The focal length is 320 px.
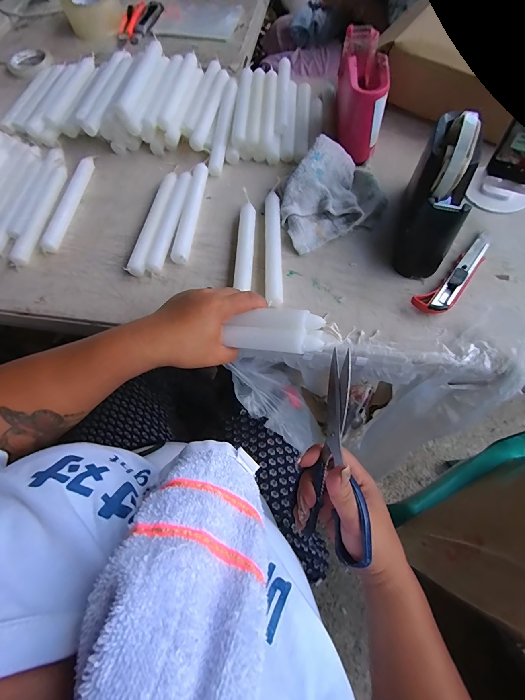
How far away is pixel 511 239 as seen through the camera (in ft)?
1.439

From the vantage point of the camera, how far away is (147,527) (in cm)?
17.6

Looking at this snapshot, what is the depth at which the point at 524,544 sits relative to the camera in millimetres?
333

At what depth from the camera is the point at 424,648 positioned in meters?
0.250

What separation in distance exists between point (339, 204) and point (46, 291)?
43.5 cm

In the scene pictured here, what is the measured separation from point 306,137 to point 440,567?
64.8 centimetres

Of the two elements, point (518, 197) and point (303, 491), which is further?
point (518, 197)

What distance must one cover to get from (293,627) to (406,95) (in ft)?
2.413

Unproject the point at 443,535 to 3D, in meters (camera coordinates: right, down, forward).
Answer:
(0.246, 0.254, 0.433)

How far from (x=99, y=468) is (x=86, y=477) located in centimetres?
1.3

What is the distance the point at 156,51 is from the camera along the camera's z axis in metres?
0.558

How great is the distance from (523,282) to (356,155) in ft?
0.983

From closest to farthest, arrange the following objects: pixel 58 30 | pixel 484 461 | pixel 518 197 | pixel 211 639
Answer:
1. pixel 211 639
2. pixel 518 197
3. pixel 484 461
4. pixel 58 30

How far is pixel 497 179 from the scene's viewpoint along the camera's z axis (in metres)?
0.410

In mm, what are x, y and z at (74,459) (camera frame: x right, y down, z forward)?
(-143, 83, 243)

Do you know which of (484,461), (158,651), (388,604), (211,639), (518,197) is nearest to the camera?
(158,651)

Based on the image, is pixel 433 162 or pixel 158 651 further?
pixel 433 162

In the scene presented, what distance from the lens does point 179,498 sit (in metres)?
0.195

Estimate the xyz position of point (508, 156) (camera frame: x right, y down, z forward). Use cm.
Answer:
(30.8, -24.2, 39.7)

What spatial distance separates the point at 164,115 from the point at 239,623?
645mm

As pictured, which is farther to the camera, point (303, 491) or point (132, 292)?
point (132, 292)

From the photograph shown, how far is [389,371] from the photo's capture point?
391mm

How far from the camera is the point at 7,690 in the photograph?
0.132 m
